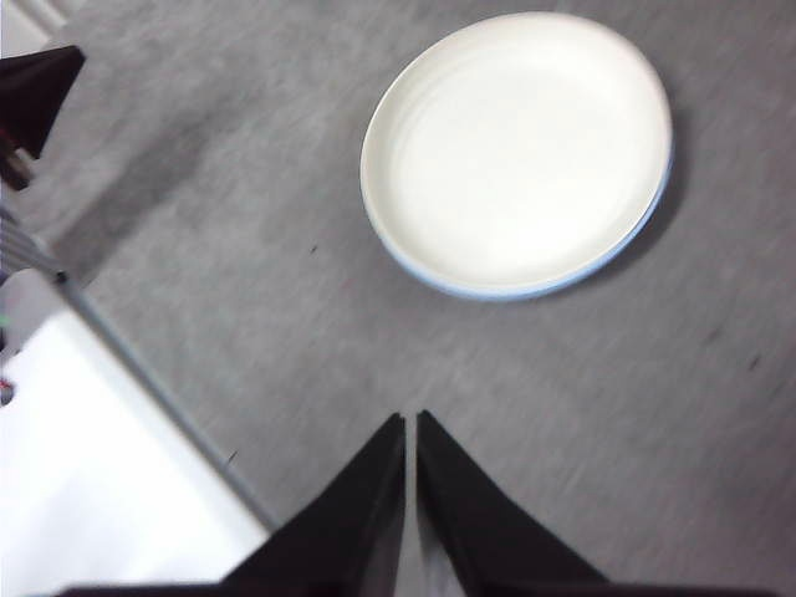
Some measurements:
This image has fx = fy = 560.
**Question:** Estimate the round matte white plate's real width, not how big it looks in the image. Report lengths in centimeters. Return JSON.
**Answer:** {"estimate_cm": 20.2}

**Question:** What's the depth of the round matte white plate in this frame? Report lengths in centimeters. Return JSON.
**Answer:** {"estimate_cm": 39.8}

